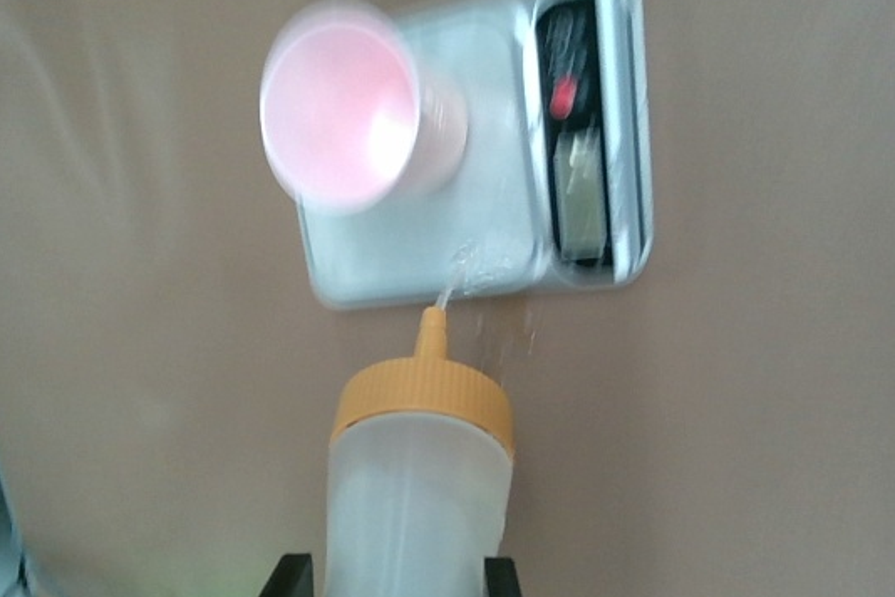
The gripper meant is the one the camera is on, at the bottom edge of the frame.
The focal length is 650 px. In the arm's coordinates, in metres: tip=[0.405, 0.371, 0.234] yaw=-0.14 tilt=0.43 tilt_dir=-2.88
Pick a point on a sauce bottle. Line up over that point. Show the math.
Sauce bottle: at (414, 524)
Where the gripper would land: (400, 592)
Gap right in the image ≈ 0.004 m
Gap up in the image ≈ 0.018 m
Image right, in the arm's axes = (cos(yaw), sin(yaw)) = (cos(-0.14), sin(-0.14)) = (0.990, -0.140)
Image up, in the arm's axes = (-sin(yaw), cos(yaw)) = (0.140, 0.990)
Move = gap right × image right + gap up × image up = 0.004 × (0.990, -0.140) + 0.018 × (0.140, 0.990) = (0.006, 0.017) m
Target = tip + move = (0.405, 0.371) + (0.006, 0.017) = (0.411, 0.388) m
Distance to move = √(0.006² + 0.017²) = 0.018 m
Lined up before moving (within 0.02 m)? 0.018 < 0.02, so yes
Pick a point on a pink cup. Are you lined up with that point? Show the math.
Pink cup: at (342, 101)
Where the gripper would land: (400, 592)
Gap right in the image ≈ -0.093 m
Gap up in the image ≈ 0.132 m
Image right, in the arm's axes = (cos(yaw), sin(yaw)) = (cos(-0.14), sin(-0.14)) = (0.990, -0.140)
Image up, in the arm's axes = (-sin(yaw), cos(yaw)) = (0.140, 0.990)
Move = gap right × image right + gap up × image up = -0.093 × (0.990, -0.140) + 0.132 × (0.140, 0.990) = (-0.074, 0.144) m
Target = tip + move = (0.405, 0.371) + (-0.074, 0.144) = (0.331, 0.515) m
Distance to move = √((-0.074)² + 0.144²) = 0.162 m
Lined up (within 0.02 m)? 0.162 ≥ 0.02, so no
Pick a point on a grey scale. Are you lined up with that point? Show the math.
Grey scale: at (574, 151)
Where the gripper would land: (400, 592)
Gap right in the image ≈ -0.005 m (measured in the arm's xy plane; from this camera angle, the point appears right of the landing spot)
Gap up in the image ≈ 0.110 m
Image right, in the arm's axes = (cos(yaw), sin(yaw)) = (cos(-0.14), sin(-0.14)) = (0.990, -0.140)
Image up, in the arm's axes = (-sin(yaw), cos(yaw)) = (0.140, 0.990)
Move = gap right × image right + gap up × image up = -0.005 × (0.990, -0.140) + 0.110 × (0.140, 0.990) = (0.010, 0.110) m
Target = tip + move = (0.405, 0.371) + (0.010, 0.110) = (0.415, 0.481) m
Distance to move = √(0.010² + 0.110²) = 0.110 m
Lined up (within 0.02 m)? 0.110 ≥ 0.02, so no
